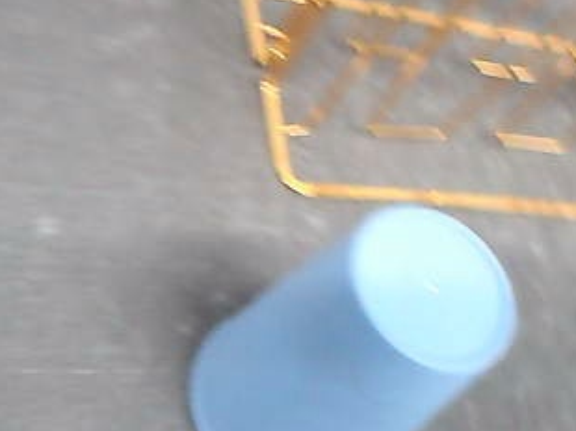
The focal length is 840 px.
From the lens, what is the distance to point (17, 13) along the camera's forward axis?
0.389 meters

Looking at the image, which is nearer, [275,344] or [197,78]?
[275,344]

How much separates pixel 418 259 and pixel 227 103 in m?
0.180

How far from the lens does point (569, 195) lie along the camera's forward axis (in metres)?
0.480

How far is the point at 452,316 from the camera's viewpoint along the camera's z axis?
0.835ft

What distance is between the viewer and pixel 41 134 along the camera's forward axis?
0.361 metres

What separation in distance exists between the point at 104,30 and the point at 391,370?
0.782 feet

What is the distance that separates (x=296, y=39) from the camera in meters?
0.407

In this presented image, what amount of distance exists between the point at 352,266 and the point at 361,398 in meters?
0.042

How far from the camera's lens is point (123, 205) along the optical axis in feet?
1.179

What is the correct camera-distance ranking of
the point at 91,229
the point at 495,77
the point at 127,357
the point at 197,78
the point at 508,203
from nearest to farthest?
the point at 127,357 → the point at 91,229 → the point at 197,78 → the point at 508,203 → the point at 495,77

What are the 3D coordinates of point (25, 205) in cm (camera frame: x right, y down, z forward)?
(-10.7, -0.4, 34.0)

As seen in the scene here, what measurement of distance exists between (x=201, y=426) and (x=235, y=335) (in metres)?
0.041

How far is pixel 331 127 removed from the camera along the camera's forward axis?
43.3 cm

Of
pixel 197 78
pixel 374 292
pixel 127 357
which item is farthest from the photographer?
pixel 197 78

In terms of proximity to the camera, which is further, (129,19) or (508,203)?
(508,203)

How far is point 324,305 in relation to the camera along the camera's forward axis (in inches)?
10.18

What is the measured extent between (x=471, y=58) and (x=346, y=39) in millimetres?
83

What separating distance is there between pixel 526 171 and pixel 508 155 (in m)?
0.014

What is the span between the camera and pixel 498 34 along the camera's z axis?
1.740 feet

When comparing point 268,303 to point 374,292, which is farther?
point 268,303

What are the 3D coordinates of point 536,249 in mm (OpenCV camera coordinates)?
(130, 18, 448)

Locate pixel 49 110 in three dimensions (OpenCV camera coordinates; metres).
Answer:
(-0.104, -0.046, 0.369)
